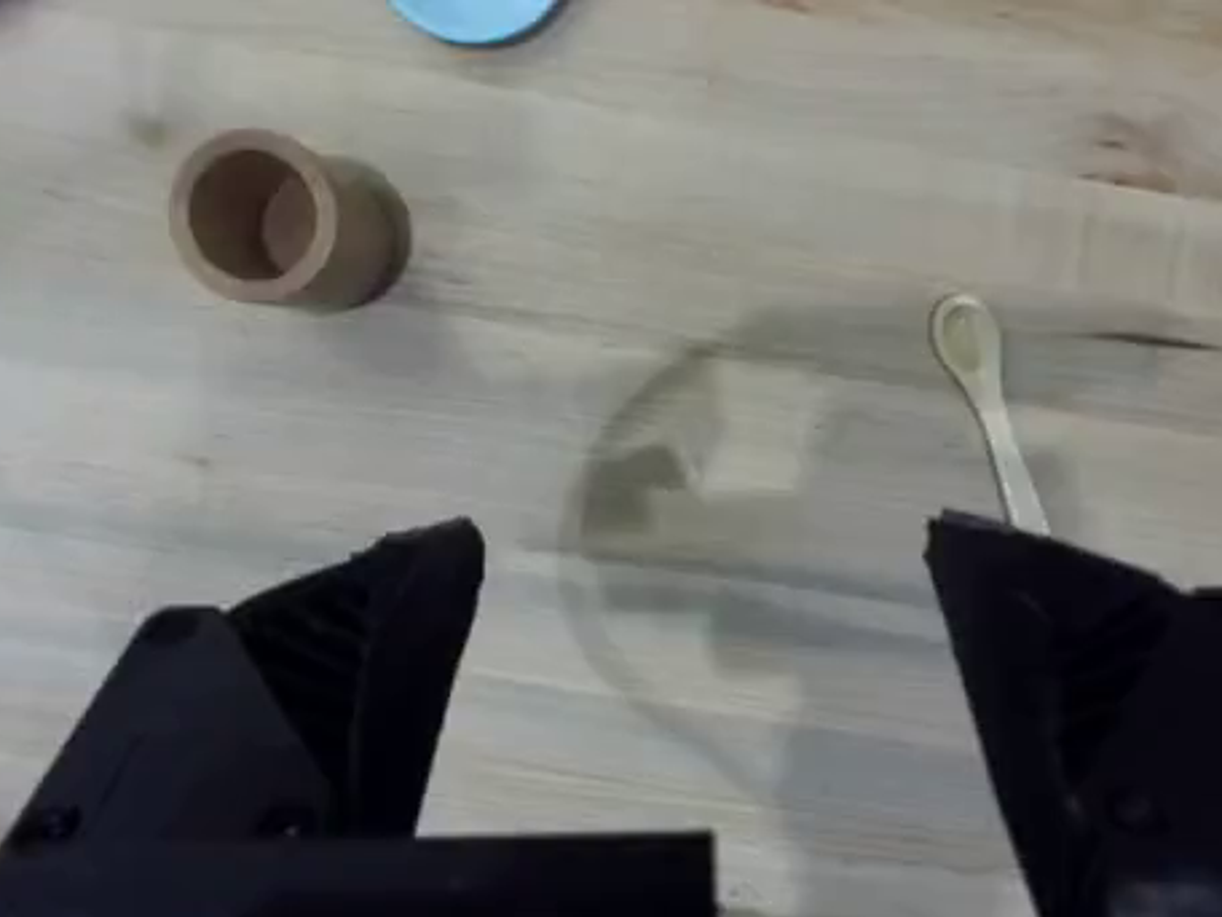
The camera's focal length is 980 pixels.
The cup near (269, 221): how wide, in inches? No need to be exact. approximately 2in
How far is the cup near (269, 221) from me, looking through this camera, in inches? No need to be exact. approximately 15in
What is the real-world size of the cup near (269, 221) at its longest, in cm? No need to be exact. approximately 9cm
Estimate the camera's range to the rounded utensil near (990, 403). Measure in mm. approximately 394mm
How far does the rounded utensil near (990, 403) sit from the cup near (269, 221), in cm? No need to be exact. approximately 30cm
